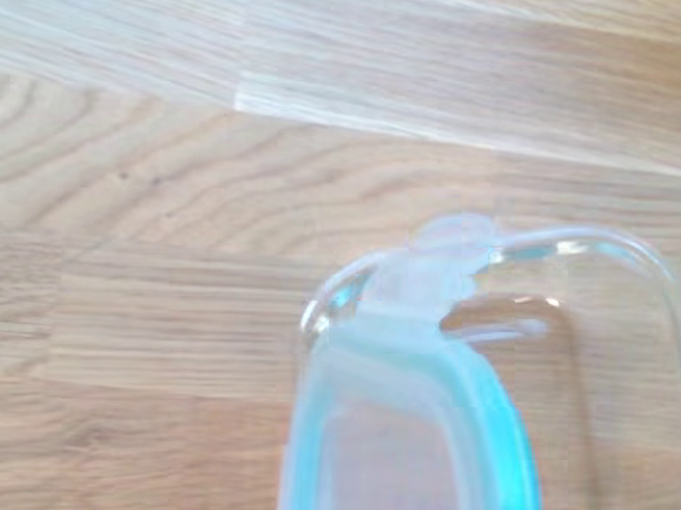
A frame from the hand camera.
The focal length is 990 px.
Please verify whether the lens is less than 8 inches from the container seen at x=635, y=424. no
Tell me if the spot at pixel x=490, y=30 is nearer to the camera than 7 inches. no
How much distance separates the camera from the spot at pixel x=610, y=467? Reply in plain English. Maybe 14.2 inches.
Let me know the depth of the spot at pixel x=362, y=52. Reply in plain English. I'd say 14.4 inches.
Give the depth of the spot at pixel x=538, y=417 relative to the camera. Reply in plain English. 14.1 inches from the camera.
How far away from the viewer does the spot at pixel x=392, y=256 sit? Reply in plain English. 14.1 inches, roughly.
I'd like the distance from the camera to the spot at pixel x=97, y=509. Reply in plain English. 12.9 inches.
